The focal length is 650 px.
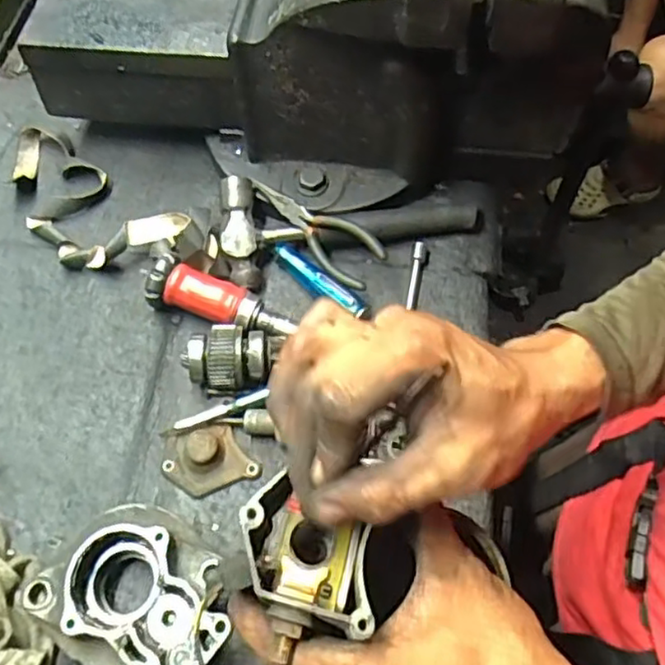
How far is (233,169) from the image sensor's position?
0.648m

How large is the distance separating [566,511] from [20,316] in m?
0.517

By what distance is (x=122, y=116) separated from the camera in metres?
0.644

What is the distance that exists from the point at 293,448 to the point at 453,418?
0.244 feet

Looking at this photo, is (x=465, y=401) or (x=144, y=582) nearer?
(x=465, y=401)

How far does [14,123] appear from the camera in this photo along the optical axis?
72.1 centimetres

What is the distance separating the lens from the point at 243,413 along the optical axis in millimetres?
564

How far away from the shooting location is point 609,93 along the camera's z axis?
0.571 metres

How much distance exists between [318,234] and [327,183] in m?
0.059

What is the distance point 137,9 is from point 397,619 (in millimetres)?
552

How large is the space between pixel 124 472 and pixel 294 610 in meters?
0.288

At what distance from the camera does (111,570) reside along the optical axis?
51.1 cm

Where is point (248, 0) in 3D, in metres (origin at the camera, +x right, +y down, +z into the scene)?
(-0.073, -0.287, 0.527)

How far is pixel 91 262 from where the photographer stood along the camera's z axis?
2.019 feet

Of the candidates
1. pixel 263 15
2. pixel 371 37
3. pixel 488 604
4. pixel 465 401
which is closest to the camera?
pixel 465 401

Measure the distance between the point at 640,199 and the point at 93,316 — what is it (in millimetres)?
1495

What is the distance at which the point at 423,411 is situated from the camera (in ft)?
0.953

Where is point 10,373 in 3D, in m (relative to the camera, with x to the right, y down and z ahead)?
(-0.286, 0.032, 0.589)

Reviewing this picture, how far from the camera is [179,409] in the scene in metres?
0.581

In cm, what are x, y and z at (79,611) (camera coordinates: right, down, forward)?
(-16.8, 18.0, 46.6)

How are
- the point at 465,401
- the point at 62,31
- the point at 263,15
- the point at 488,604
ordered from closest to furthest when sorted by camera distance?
1. the point at 465,401
2. the point at 488,604
3. the point at 263,15
4. the point at 62,31

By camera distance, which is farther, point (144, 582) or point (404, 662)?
point (144, 582)

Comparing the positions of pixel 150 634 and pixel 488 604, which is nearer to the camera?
pixel 488 604
